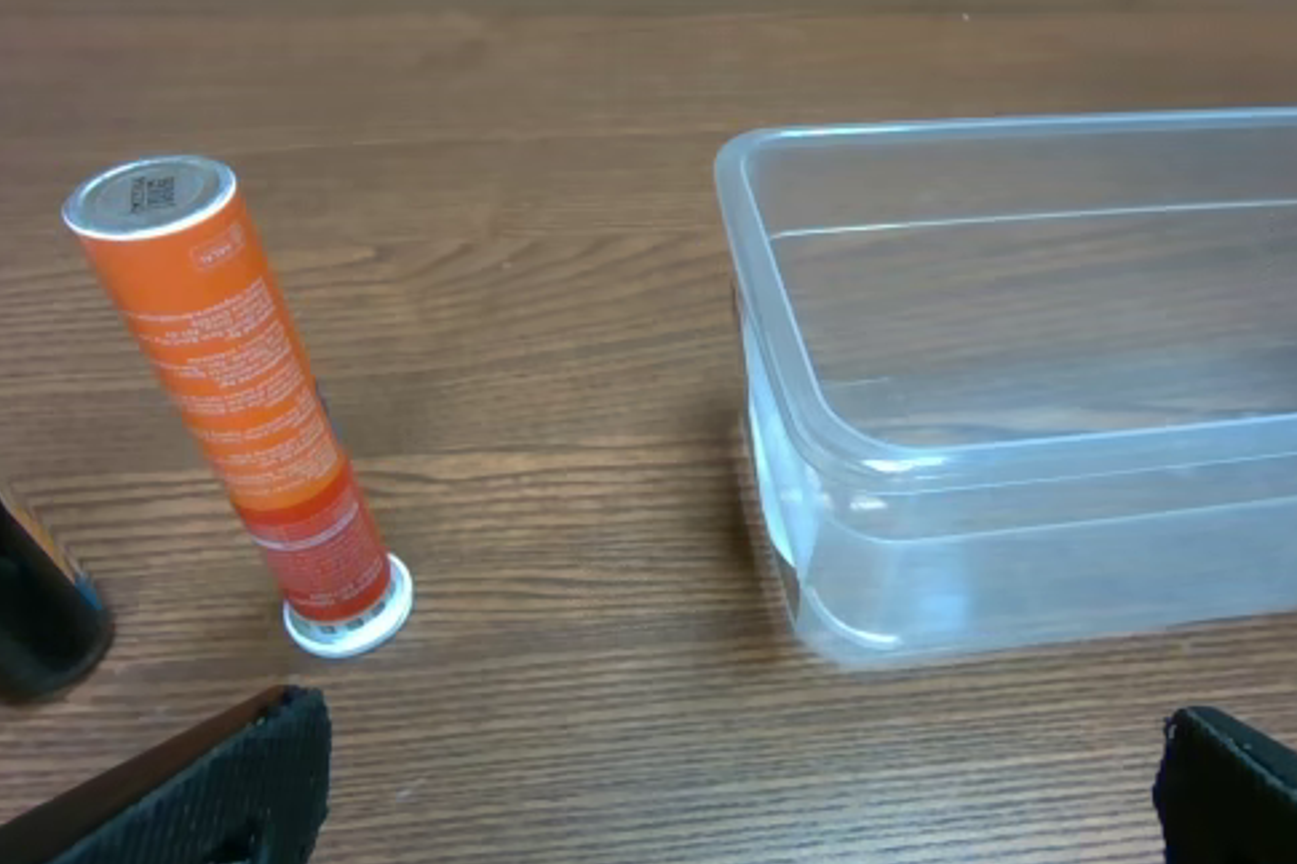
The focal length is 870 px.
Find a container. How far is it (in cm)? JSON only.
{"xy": [1145, 399], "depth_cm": 32.5}
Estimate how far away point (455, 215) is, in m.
0.39
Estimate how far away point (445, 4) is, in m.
0.54
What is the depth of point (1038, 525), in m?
0.20
